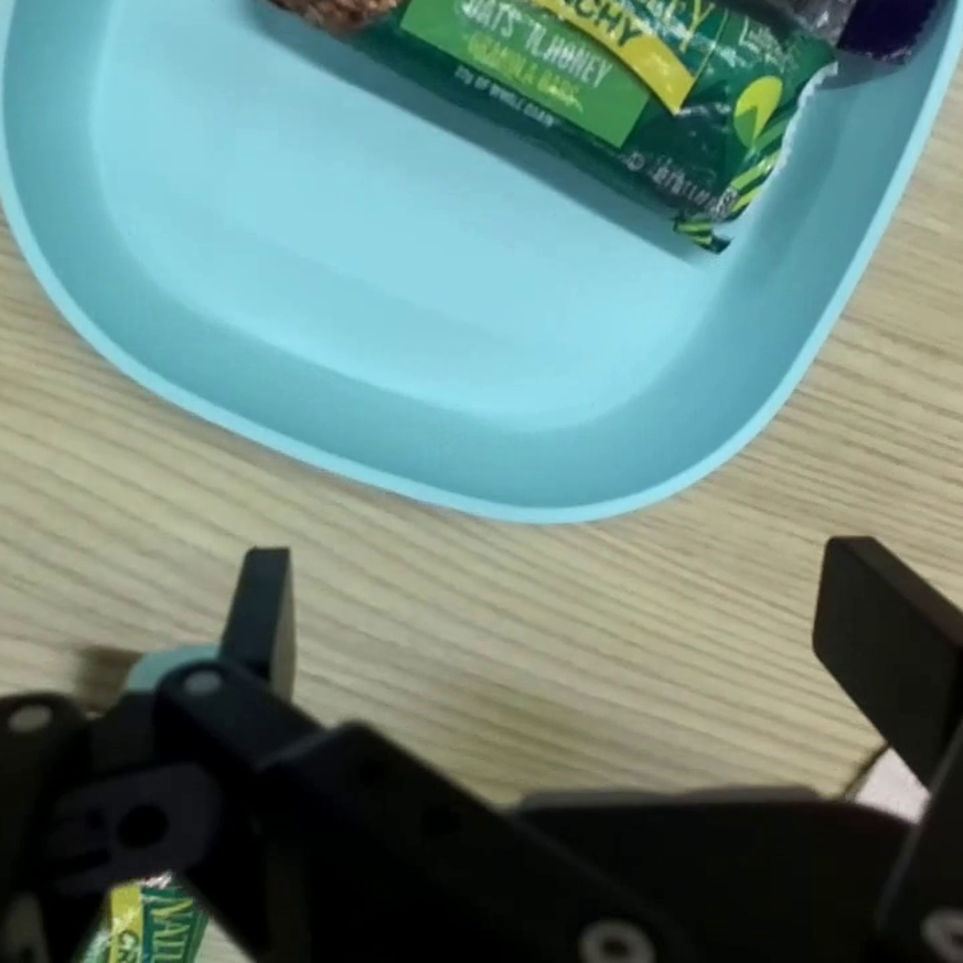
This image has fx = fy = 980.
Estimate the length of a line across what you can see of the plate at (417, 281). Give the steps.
Actual size ≈ 17.7 cm
Edge pixels: (28, 261), (867, 261)
Size in pixels = 867 - 28 = 839 px
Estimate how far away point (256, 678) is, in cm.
11.2
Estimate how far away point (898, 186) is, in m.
0.209
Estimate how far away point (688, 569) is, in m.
0.261
